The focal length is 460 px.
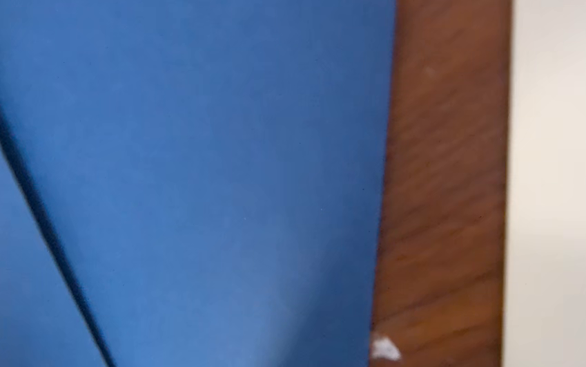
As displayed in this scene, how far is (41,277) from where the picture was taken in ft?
0.402

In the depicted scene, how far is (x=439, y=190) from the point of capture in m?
0.081

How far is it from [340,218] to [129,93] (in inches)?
1.95

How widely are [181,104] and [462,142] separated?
5.3 cm

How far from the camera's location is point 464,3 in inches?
2.87

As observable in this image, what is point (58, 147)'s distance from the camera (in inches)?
4.31

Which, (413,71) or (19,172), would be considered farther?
(19,172)

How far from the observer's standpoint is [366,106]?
0.082m

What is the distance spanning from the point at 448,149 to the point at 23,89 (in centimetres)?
9.4

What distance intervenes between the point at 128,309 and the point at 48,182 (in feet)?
0.112

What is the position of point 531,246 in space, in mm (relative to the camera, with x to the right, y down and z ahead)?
(40, 10, 77)

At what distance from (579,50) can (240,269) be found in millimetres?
70

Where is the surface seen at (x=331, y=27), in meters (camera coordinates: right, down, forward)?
(0.007, -0.024, 0.081)

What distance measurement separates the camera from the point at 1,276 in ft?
0.425

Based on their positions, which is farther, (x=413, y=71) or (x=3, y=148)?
(x=3, y=148)

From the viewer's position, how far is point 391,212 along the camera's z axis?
85 mm

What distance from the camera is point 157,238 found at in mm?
104

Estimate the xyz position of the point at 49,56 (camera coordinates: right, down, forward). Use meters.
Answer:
(-0.052, -0.025, 0.105)

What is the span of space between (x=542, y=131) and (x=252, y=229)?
5.5cm

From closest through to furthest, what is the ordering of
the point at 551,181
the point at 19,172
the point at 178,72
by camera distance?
the point at 551,181 < the point at 178,72 < the point at 19,172

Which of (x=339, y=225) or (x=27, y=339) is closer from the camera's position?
(x=339, y=225)

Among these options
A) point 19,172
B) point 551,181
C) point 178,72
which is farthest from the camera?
point 19,172

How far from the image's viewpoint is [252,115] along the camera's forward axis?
90 millimetres
